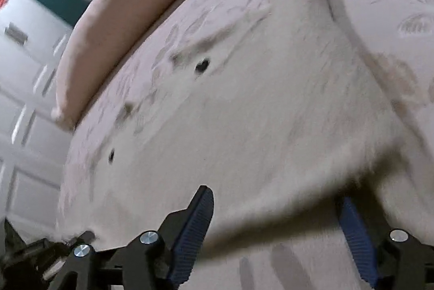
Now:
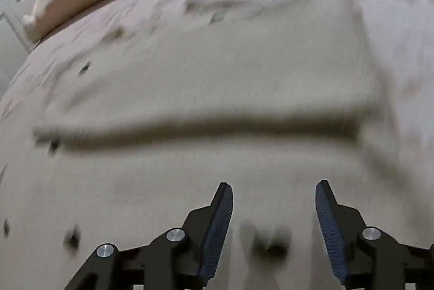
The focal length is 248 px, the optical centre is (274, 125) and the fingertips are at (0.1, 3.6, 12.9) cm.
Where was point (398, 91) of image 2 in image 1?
[421, 92]
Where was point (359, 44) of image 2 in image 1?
[346, 41]
